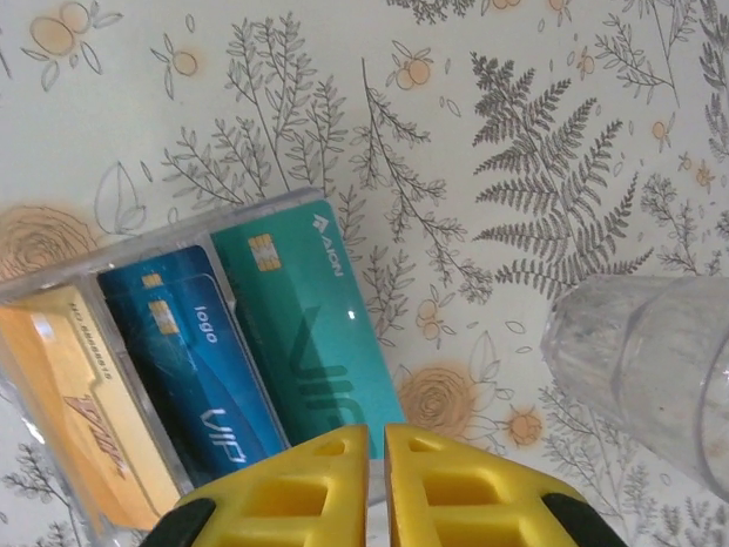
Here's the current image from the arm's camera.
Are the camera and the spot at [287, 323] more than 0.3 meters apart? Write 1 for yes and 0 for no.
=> 0
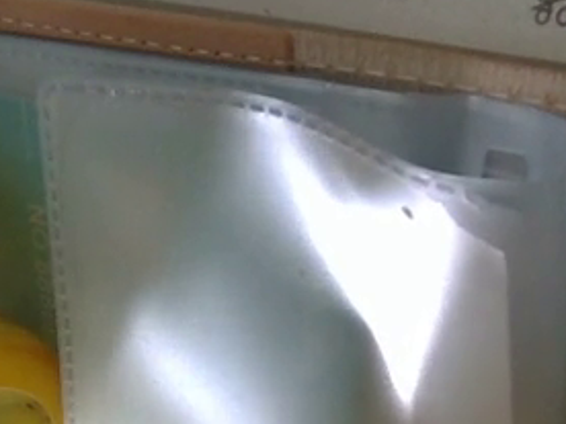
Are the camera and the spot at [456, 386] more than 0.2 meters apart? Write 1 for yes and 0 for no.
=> 0
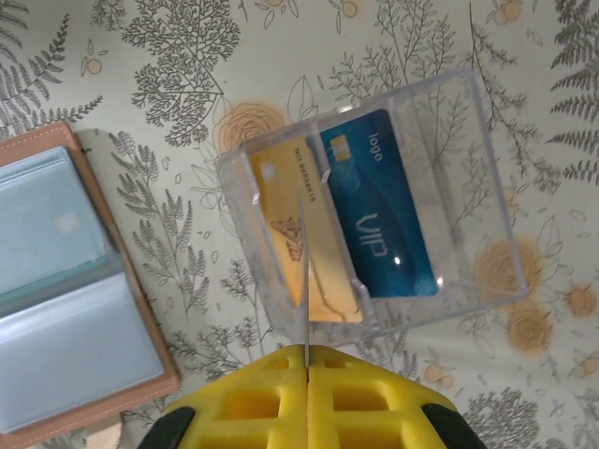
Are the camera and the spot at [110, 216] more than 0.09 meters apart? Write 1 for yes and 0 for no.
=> 1
